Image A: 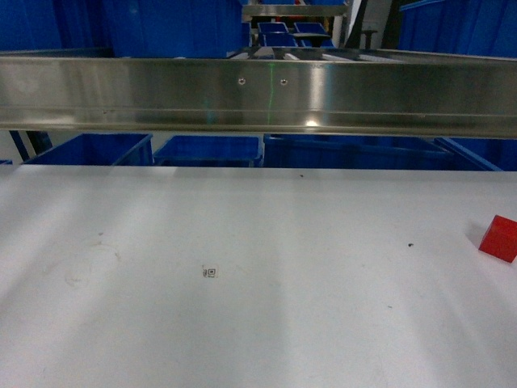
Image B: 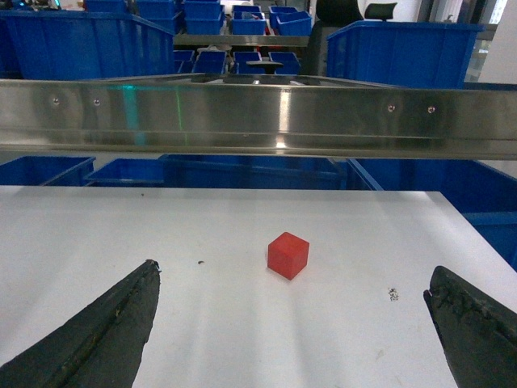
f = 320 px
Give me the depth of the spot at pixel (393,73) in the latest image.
85.2 cm.
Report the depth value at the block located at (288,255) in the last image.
35.9 cm.
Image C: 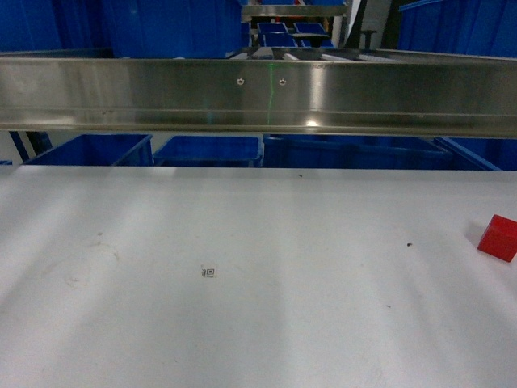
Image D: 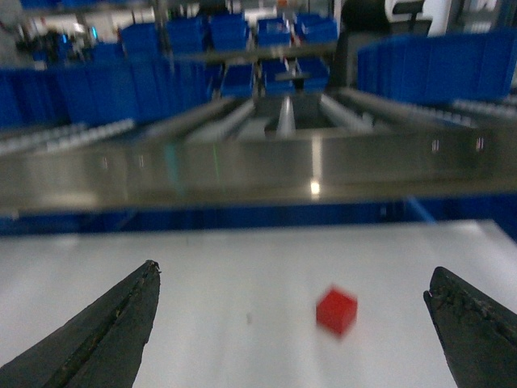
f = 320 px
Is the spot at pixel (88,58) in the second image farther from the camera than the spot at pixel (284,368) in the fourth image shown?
Yep.
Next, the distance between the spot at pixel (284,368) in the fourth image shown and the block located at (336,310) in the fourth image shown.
8.2 cm.
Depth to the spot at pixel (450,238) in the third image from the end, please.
44.9 cm.
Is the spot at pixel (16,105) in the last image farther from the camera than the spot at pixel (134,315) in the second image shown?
Yep.
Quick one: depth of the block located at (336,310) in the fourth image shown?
35.2 cm.
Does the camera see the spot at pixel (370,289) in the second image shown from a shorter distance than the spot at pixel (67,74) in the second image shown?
Yep.
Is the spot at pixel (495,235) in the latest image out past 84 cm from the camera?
Nope.
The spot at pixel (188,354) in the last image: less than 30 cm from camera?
Nope.
